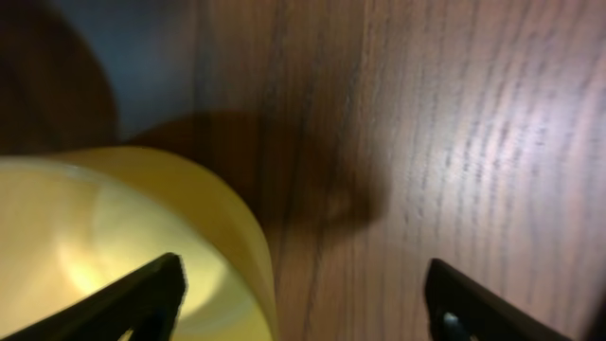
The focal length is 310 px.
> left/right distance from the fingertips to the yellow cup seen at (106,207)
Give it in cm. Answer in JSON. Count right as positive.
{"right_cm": -7.7}
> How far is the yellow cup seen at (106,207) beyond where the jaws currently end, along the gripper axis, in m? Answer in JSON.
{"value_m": 0.031}
